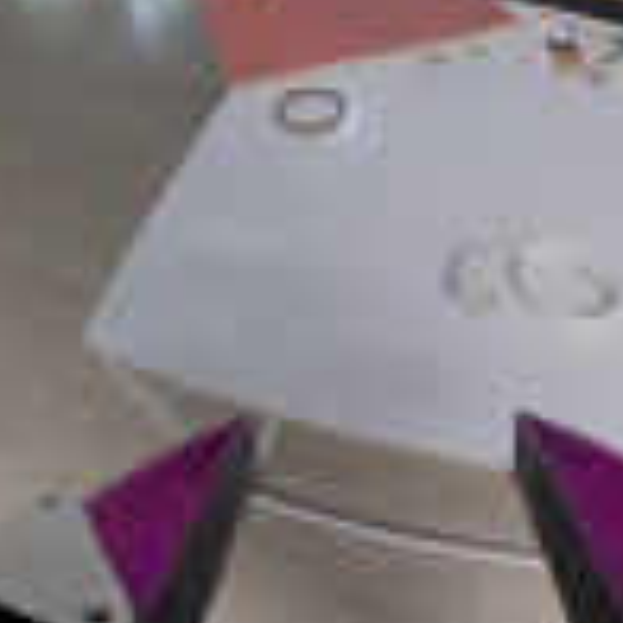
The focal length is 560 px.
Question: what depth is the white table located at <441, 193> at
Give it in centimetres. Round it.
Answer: 48 centimeters

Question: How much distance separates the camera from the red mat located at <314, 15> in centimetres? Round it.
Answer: 61 centimeters

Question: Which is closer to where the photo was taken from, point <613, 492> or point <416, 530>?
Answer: Point <613, 492>

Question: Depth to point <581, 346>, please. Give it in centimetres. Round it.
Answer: 40 centimeters

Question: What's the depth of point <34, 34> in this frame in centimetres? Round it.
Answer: 199 centimeters

